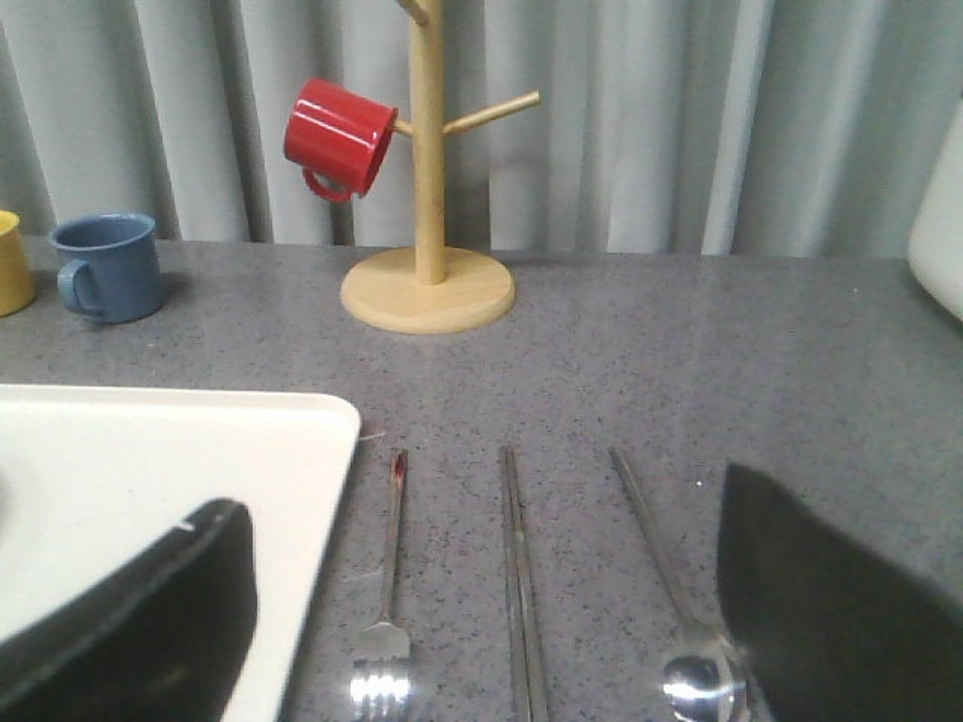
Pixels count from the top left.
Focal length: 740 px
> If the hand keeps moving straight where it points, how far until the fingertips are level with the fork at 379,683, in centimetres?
Estimated 15.0cm.
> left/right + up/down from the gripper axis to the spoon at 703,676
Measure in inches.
Go 3.7in to the right and 7.1in down.
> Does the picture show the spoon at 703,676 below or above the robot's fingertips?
In the picture, the spoon at 703,676 is below the robot's fingertips.
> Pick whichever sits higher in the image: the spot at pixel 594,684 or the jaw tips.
The jaw tips are higher in the image.
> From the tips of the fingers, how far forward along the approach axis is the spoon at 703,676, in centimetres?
It's 15.7cm.
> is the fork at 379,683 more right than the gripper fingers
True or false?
false
